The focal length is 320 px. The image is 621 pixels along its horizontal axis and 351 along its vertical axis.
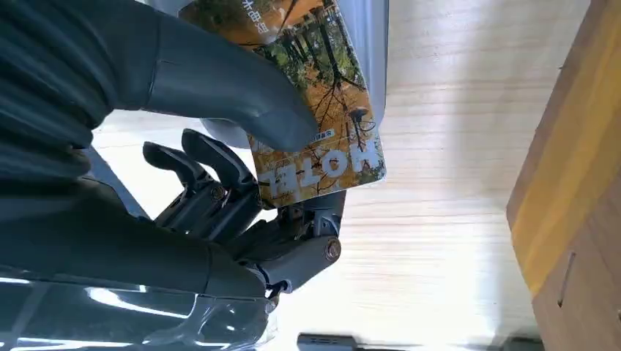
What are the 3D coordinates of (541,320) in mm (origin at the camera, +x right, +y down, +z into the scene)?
(112, 70, 153)

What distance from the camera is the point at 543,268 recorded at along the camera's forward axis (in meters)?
0.151

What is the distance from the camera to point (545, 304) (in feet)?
0.486

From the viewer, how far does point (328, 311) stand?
34.0cm

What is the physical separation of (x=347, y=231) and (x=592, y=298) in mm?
149

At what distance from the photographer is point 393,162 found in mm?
191

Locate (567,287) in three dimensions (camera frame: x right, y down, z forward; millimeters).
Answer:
(106, 46, 130)

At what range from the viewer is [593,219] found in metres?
0.114

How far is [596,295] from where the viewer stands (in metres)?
0.111

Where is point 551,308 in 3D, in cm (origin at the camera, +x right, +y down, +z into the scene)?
(11.0, 6.0, 14.3)

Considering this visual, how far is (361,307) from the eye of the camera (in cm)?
31.8

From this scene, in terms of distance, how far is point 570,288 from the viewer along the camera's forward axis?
0.128 m

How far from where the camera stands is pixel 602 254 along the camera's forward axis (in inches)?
4.29
